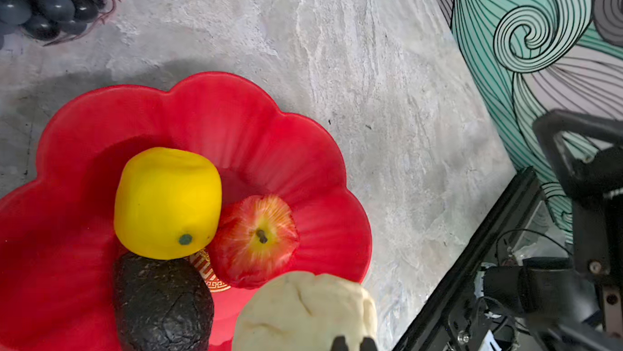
Reading the photo row by row from the bottom, which of the yellow lemon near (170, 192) or the dark avocado would you reach first?
The dark avocado.

Would panning the wrist camera slightly right bring the yellow lemon nearer the image centre?
No.

With the least rotation, the arm should get the dark avocado off the edge of the image. Should the camera yaw right or left?
Right.

